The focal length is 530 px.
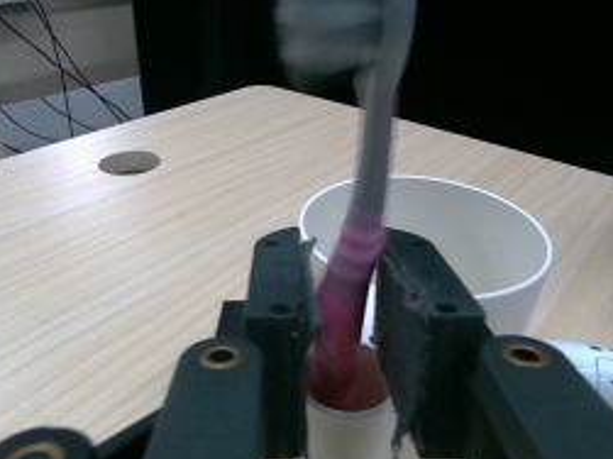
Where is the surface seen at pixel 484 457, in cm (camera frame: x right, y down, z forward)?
(2.4, 3.1, 7.1)

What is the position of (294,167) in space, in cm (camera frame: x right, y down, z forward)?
(-1.0, -5.1, 43.6)

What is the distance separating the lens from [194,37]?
1263 millimetres

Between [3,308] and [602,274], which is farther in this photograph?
[602,274]

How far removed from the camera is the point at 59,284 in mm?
287

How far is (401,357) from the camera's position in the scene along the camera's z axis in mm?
82

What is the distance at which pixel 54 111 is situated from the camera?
5.849 ft

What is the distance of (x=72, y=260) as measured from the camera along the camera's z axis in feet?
1.010

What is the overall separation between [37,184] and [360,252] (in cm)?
37.0

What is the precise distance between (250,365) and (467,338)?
3.0 centimetres

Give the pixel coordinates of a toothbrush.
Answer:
[374, 174]

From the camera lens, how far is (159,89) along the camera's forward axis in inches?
53.89

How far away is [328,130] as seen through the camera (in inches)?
20.29

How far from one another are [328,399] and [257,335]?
0.071 feet

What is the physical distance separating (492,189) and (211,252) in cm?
22.5

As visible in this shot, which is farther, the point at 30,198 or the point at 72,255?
the point at 30,198

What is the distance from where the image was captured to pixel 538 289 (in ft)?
0.472

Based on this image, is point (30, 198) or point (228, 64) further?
point (228, 64)
